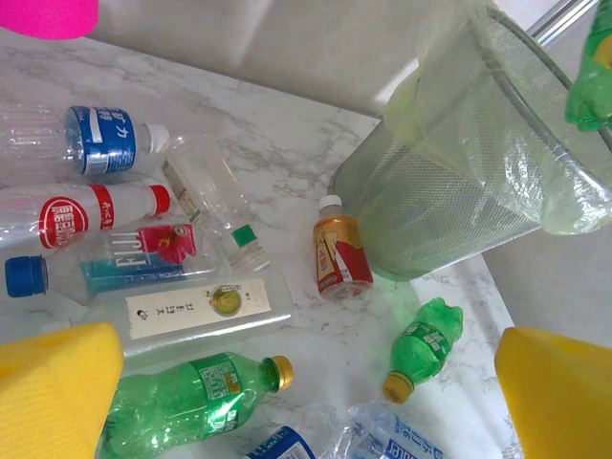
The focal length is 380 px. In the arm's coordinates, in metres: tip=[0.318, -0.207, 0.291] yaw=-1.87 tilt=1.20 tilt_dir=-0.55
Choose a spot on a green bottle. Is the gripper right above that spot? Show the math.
Green bottle: pixel (201, 399)
Where the gripper would land: (129, 431)
Error right in the image ≈ 0.044 m
Error up in the image ≈ 0.024 m
Image right, in the arm's axes = (cos(yaw), sin(yaw)) = (cos(-1.87), sin(-1.87)) = (-0.295, -0.956)
Image up, in the arm's axes = (-sin(yaw), cos(yaw)) = (0.956, -0.295)
Move = error right · image right + error up · image up = 0.044 · (-0.295, -0.956) + 0.024 · (0.956, -0.295) = (0.010, -0.049) m
New position = tip + move = (0.318, -0.207) + (0.010, -0.049) = (0.328, -0.256) m
Length of the move = √(0.010² + (-0.049)²) = 0.050 m
Lined up (within 0.02 m)? 0.050 ≥ 0.02, so no
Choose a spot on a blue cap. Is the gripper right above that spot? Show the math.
Blue cap: pixel (24, 272)
Where the gripper would land: (129, 431)
Error right in the image ≈ -0.099 m
Error up in the image ≈ 0.098 m
Image right, in the arm's axes = (cos(yaw), sin(yaw)) = (cos(-1.87), sin(-1.87)) = (-0.295, -0.956)
Image up, in the arm's axes = (-sin(yaw), cos(yaw)) = (0.956, -0.295)
Move = error right · image right + error up · image up = -0.099 · (-0.295, -0.956) + 0.098 · (0.956, -0.295) = (0.123, 0.066) m
New position = tip + move = (0.318, -0.207) + (0.123, 0.066) = (0.441, -0.141) m
Length of the move = √(0.123² + 0.066²) = 0.140 m
Lined up (within 0.02 m)? 0.140 ≥ 0.02, so no
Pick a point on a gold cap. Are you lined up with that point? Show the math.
Gold cap: pixel (398, 386)
Where the gripper would land: (129, 431)
Error right in the image ≈ 0.270 m
Error up in the image ≈ 0.065 m
Image right, in the arm's axes = (cos(yaw), sin(yaw)) = (cos(-1.87), sin(-1.87)) = (-0.295, -0.956)
Image up, in the arm's axes = (-sin(yaw), cos(yaw)) = (0.956, -0.295)
Move = error right · image right + error up · image up = 0.270 · (-0.295, -0.956) + 0.065 · (0.956, -0.295) = (-0.018, -0.277) m
New position = tip + move = (0.318, -0.207) + (-0.018, -0.277) = (0.300, -0.484) m
Length of the move = √((-0.018)² + (-0.277)²) = 0.278 m
Lined up (within 0.02 m)? 0.278 ≥ 0.02, so no
